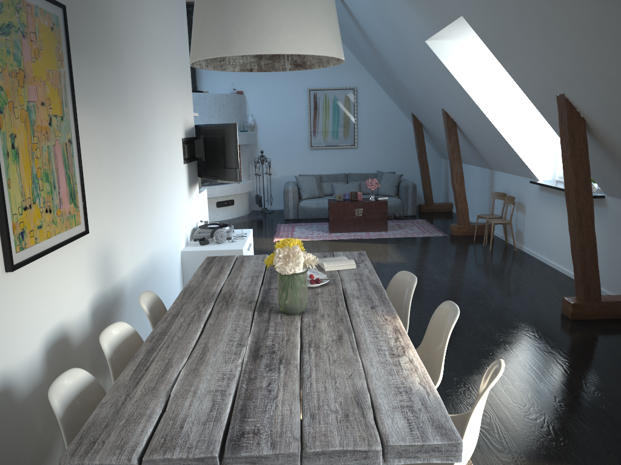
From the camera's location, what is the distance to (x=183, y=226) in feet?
17.7

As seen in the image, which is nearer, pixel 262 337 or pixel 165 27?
pixel 262 337

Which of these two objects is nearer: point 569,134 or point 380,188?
point 569,134

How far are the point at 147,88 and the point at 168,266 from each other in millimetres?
1525

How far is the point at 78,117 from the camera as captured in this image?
9.61 ft

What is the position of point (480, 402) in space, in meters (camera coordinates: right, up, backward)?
(0.57, -0.58, -1.82)

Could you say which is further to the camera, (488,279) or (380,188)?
(380,188)

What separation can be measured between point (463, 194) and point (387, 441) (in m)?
6.83

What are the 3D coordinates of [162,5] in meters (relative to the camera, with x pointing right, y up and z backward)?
(-1.33, 2.04, -4.83)

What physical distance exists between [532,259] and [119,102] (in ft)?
16.8

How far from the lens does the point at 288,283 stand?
8.28 feet

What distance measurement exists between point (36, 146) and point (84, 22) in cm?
105

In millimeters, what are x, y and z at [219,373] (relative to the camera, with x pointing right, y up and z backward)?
(-333, -520, -1976)

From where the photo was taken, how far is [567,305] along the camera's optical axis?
4590 millimetres

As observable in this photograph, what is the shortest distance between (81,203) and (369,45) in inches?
269

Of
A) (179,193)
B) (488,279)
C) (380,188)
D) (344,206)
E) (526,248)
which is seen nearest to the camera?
(179,193)

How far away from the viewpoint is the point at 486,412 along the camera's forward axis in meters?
3.14

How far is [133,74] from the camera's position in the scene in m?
3.93

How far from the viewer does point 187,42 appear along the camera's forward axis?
230 inches

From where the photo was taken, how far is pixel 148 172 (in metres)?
4.22

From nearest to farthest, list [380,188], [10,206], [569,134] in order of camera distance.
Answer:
[10,206]
[569,134]
[380,188]

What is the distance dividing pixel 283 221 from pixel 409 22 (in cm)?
447

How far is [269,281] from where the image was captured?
3.14m
